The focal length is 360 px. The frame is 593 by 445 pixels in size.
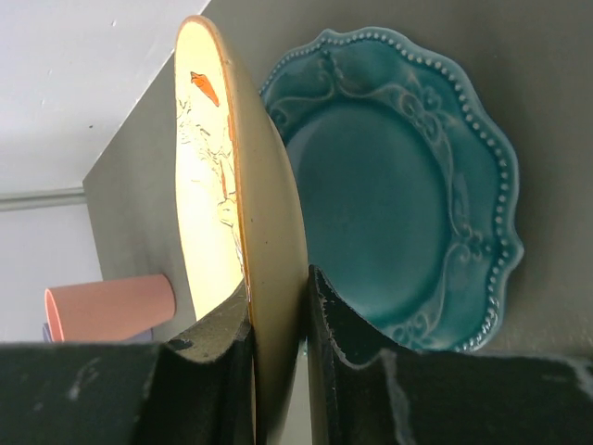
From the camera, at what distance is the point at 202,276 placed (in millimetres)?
252

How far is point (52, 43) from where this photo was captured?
319mm

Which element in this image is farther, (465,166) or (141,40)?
(141,40)

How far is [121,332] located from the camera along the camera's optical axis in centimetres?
41.4

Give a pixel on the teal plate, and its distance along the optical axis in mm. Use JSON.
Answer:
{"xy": [389, 185], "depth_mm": 197}

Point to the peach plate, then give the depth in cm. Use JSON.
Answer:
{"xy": [211, 176], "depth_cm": 22.1}

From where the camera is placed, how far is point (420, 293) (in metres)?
0.193

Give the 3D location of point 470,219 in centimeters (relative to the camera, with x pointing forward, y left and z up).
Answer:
(16.0, -7.7, 0.3)

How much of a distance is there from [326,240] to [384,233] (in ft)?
0.147

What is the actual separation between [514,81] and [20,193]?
0.838 meters

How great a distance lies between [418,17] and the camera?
0.179m

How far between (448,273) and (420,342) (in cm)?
4.0

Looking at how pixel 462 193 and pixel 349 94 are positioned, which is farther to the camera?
pixel 349 94

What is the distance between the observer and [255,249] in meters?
0.096

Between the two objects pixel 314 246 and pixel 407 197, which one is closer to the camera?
pixel 407 197

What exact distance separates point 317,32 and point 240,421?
22.7 cm

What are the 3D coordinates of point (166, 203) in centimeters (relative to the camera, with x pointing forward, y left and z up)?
(43.8, 15.7, 2.7)

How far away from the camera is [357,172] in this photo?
0.213 meters

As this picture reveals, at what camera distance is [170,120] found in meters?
0.398
